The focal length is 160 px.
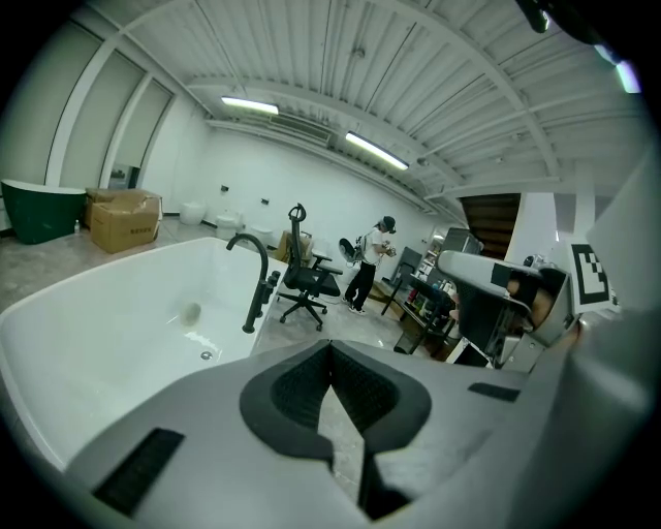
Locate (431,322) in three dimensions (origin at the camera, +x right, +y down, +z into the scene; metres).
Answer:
(1.229, 0.697, 1.617)

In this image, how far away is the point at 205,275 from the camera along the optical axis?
1048 mm

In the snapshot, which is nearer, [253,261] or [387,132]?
[253,261]

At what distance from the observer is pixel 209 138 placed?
8.956ft

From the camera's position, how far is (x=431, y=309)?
2.097 meters

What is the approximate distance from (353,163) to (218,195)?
10.693ft

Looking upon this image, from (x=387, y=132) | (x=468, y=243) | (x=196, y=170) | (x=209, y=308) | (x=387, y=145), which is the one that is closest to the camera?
(x=209, y=308)

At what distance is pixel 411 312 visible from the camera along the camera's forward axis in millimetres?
2104

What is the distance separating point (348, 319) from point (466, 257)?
2.041 meters

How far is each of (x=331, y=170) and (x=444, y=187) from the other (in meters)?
2.582

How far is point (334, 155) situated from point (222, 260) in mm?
3068

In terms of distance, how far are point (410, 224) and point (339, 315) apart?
10.973 feet

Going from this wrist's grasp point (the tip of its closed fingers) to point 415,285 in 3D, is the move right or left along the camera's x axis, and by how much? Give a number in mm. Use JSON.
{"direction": "right", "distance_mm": 1379}

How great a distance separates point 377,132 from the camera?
7.116 feet

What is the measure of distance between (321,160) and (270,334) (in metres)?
3.696

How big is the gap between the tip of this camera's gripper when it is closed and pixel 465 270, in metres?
0.127

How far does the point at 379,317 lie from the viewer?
2.427 m

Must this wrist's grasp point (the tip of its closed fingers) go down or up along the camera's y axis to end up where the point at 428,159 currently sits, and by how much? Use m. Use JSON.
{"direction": "up", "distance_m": 1.724}

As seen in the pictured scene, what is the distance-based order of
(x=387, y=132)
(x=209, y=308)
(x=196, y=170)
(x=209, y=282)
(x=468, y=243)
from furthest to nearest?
(x=196, y=170), (x=468, y=243), (x=387, y=132), (x=209, y=282), (x=209, y=308)

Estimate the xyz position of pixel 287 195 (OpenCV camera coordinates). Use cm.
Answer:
(-95.4, -161.1, 339.7)

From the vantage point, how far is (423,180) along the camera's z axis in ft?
9.430

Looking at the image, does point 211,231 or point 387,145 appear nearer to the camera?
point 387,145

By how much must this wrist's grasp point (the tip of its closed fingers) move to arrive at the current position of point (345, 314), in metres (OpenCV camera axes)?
(0.225, 0.639, 1.995)

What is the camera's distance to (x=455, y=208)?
308.2cm

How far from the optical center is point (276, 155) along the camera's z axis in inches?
122.98

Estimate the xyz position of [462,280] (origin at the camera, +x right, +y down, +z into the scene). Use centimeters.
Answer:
(12.5, 1.5, 12.0)

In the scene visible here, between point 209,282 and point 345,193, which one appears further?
point 345,193
